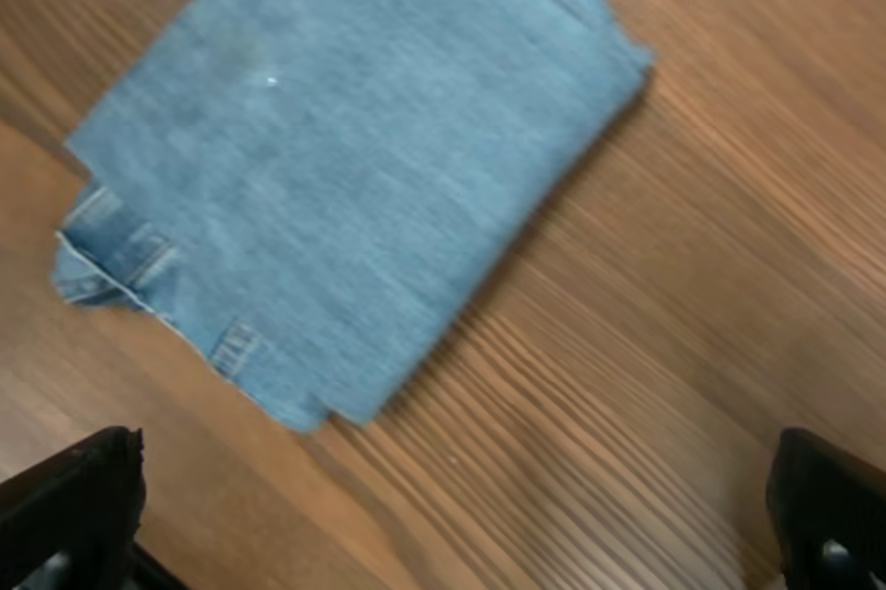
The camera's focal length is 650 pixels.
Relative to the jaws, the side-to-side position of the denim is 0.053 m to the left.
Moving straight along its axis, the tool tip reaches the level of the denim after 0.180 m.
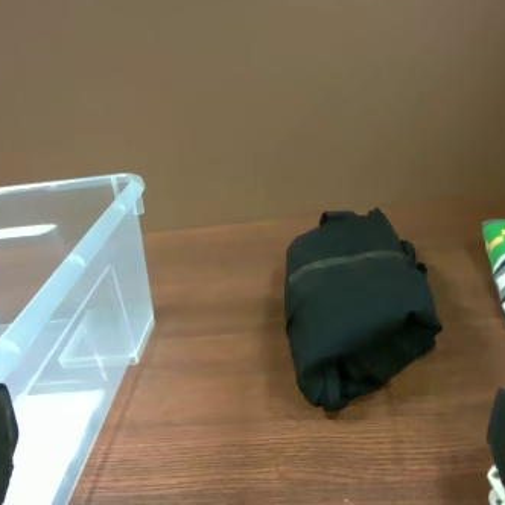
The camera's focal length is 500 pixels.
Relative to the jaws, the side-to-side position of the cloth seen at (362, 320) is 0.062 m to the right.
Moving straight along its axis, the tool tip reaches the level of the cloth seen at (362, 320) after 0.196 m.
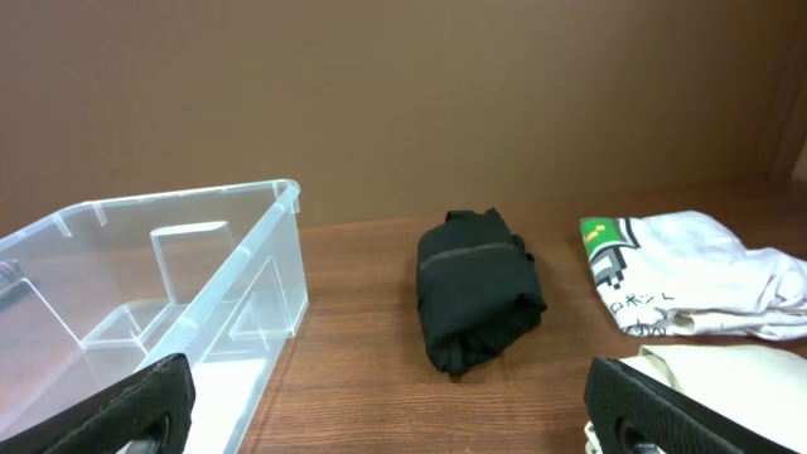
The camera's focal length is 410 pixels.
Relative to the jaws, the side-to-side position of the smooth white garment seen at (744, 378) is 0.191 m to the right.
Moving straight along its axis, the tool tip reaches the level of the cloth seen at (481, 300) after 0.196 m.
